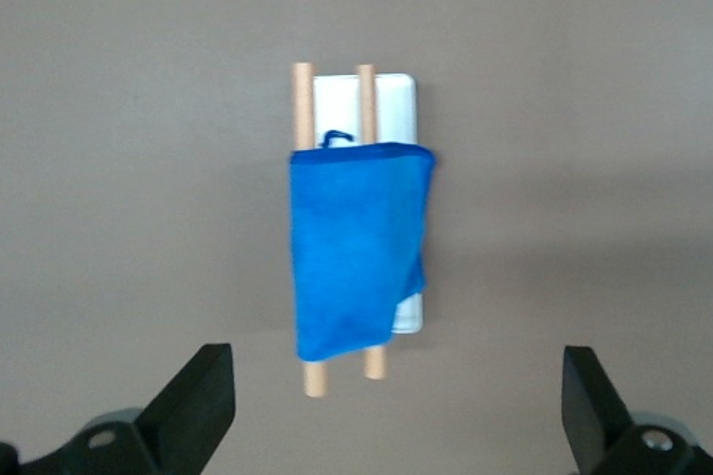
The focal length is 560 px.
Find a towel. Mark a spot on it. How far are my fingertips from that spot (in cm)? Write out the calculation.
Where the fingertips would meet: at (398, 379), depth ≈ 16.4 cm
Towel: at (360, 198), depth ≈ 40.6 cm
Ahead = object depth − fingertip depth = 40.6 − 16.4 = 24.2 cm
Right of the fingertips ≈ -4.3 cm
Down from the fingertips ≈ -4.0 cm
Total distance = √(ahead² + right² + down²) = √(24.2² + (-4.3)² + (-4.0)²) = 24.9 cm
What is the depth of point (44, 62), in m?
0.520
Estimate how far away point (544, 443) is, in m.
0.540
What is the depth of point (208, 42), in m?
0.518
